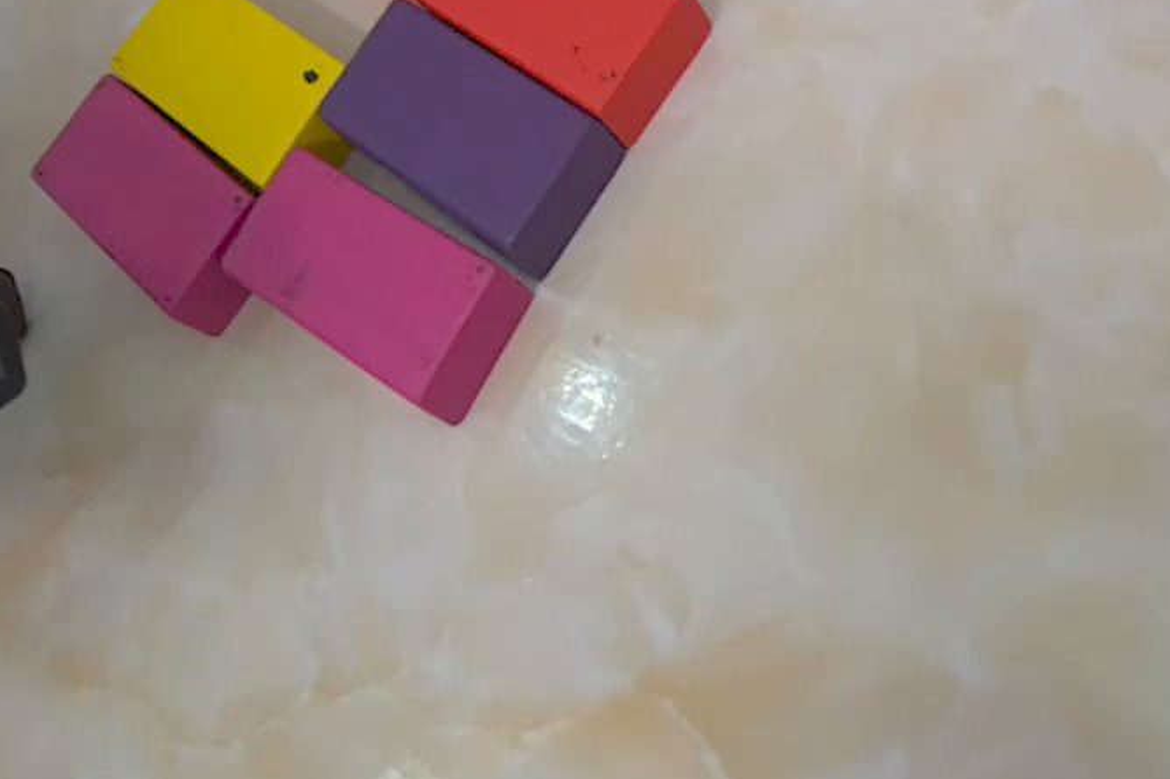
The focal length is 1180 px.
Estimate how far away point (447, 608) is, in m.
0.217
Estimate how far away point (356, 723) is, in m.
0.215
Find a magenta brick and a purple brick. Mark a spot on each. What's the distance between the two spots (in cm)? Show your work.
Magenta brick: pixel (337, 258), depth ~ 23.1 cm
Purple brick: pixel (442, 111), depth ~ 23.4 cm
Gap in the image plane ~ 3.4 cm
Depth gap = 23.4 - 23.1 = 0.3 cm
Distance = sqrt(gap in the image plane**2 + depth gap**2) = sqrt(3.4**2 + 0.3**2) = 3.4 cm
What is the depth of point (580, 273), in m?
0.230
